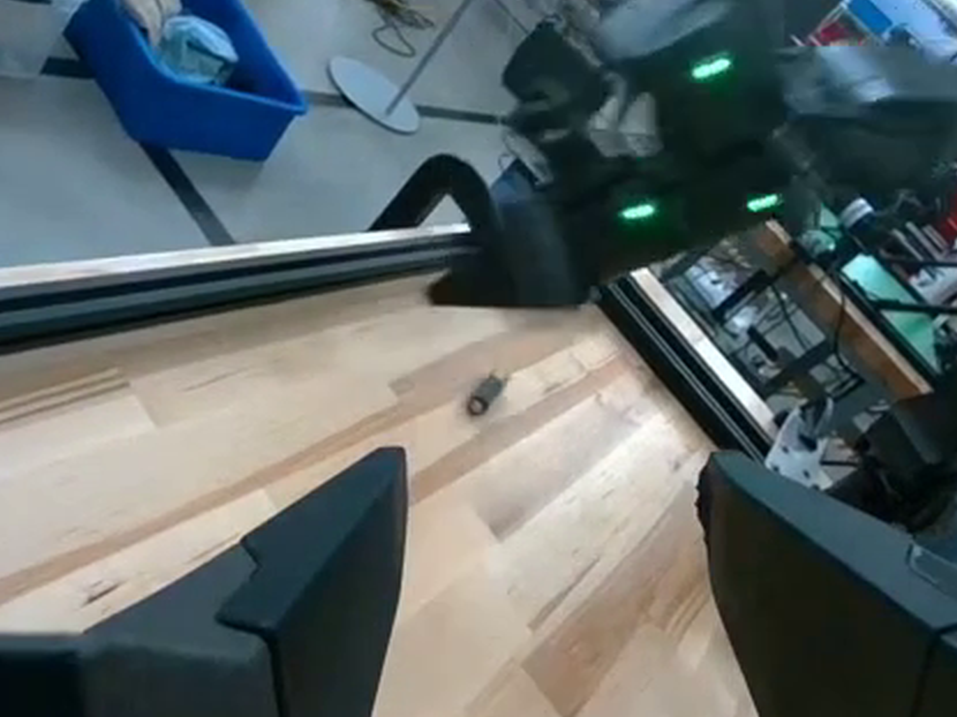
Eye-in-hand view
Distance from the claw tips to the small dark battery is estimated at 39.7 cm.
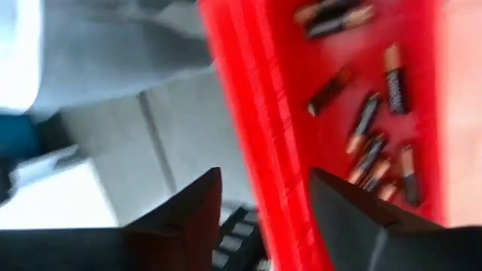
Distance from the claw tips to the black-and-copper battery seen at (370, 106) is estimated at 12.6 cm.
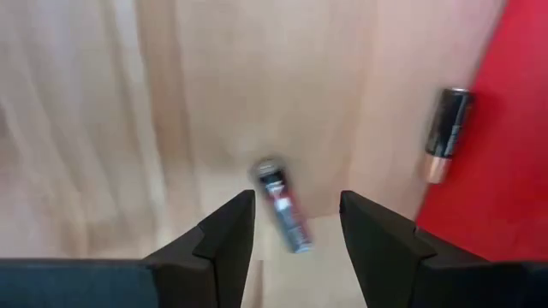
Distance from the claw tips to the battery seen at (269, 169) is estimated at 3.6 cm.
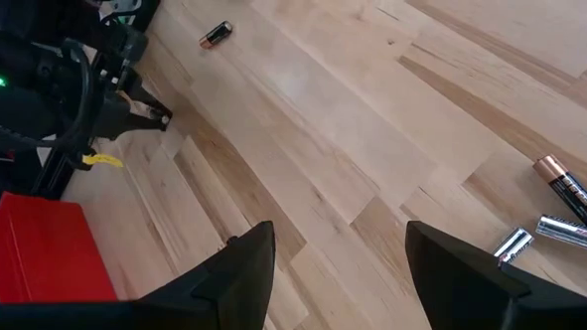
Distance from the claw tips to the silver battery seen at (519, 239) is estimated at 16.3 cm.
